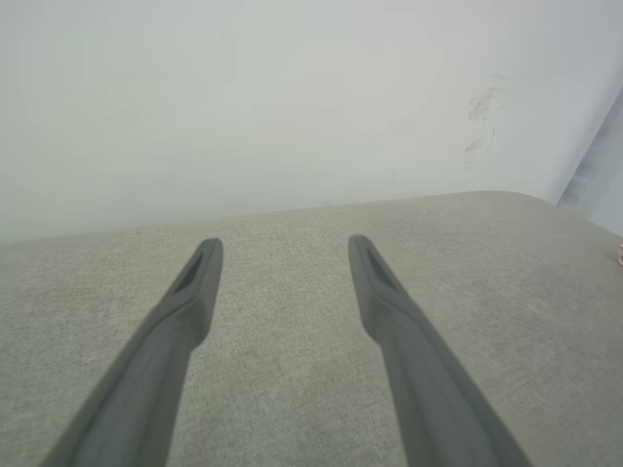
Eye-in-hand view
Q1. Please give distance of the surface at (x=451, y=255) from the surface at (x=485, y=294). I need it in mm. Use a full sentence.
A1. distance from the surface at (x=451, y=255) to the surface at (x=485, y=294) is roughly 57 millimeters

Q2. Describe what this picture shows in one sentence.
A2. Two dark gripper fingers reach over a bare, grey-brown textured surface, with a plain pale backdrop behind it that has a few faint smudges.

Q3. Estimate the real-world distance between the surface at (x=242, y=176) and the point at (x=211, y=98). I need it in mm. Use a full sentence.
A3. The point at (x=211, y=98) lies at a distance from the surface at (x=242, y=176) of about 129 millimeters.

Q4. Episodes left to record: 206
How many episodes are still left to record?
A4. There are 206 episodes left to record.

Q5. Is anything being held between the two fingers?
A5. No, nothing is held.

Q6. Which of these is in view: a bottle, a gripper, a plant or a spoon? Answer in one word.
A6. Gripper

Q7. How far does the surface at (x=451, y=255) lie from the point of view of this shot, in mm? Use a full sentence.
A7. The z-distance from the camera to the surface at (x=451, y=255) is 323 millimeters.

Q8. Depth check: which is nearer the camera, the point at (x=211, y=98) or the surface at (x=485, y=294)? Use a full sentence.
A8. In the comparison between the point at (x=211, y=98) and the surface at (x=485, y=294), the closer to the camera is the surface at (x=485, y=294).

